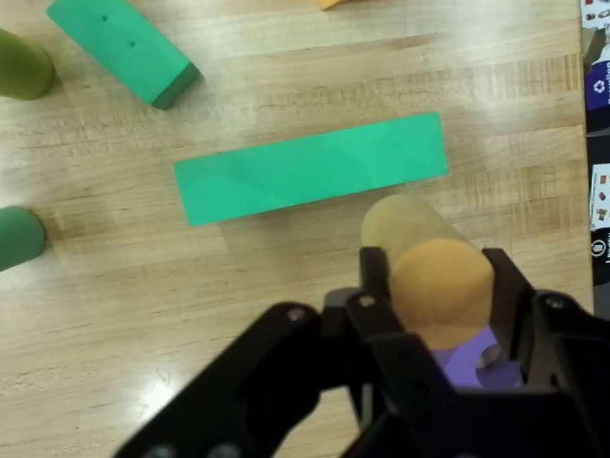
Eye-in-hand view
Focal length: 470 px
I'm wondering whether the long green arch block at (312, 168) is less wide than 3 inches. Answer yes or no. Yes.
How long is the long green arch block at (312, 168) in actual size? Best guess, 15.1 centimeters.
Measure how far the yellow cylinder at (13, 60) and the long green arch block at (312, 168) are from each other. Roughly 17.6 centimeters.
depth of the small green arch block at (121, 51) Approximately 27.4 centimeters.
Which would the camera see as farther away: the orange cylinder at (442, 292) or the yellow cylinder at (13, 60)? The yellow cylinder, by depth.
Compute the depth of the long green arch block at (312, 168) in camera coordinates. Roughly 26.0 centimeters from the viewpoint.
